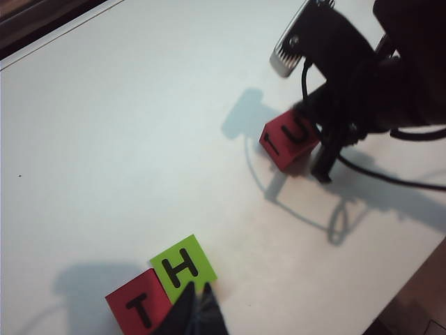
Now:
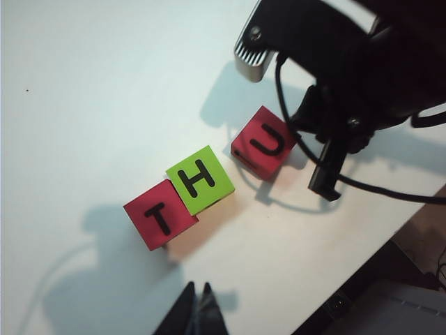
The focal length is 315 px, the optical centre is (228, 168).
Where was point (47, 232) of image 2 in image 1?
[23, 321]
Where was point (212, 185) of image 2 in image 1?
[196, 274]
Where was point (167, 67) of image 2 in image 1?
[156, 156]
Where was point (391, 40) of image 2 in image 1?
moved
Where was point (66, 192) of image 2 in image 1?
[47, 279]
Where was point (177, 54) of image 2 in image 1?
[166, 144]
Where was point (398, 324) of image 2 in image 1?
out of view
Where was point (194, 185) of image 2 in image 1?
[177, 274]
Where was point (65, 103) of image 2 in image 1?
[55, 188]
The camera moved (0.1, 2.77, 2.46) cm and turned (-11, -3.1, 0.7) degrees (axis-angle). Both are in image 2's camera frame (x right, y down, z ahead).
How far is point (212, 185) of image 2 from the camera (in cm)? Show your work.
Same point in image 1: (196, 274)
Lens distortion: small
With the camera's turn undone = (196, 274) rotated by (11, 3.1, -0.7) degrees = (215, 210)
Shift in y = 210 - 185 = 25 px
Pixels from centre = 210 - 168 = 42 px
Depth = (focal length × move down - pixels from centre × move ahead) / shift = (315 × 2.77 - 42 × 2.46) / 25 = (872.55 - 103.32) / 25 = 769.23 / 25 = 30.8 cm
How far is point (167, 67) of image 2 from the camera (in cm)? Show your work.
Same point in image 1: (156, 156)
Lens distortion: small
With the camera's turn undone = (156, 156) rotated by (11, 3.1, -0.7) degrees = (172, 95)
Shift in y = 95 - 67 = 28 px
Pixels from centre = 95 - 168 = -73 px
Depth = (focal length × move down - pixels from centre × move ahead) / shift = (315 × 2.77 - (-73) × 2.46) / 28 = (872.55 - (-179.58)) / 28 = 1052.13 / 28 = 37.6 cm
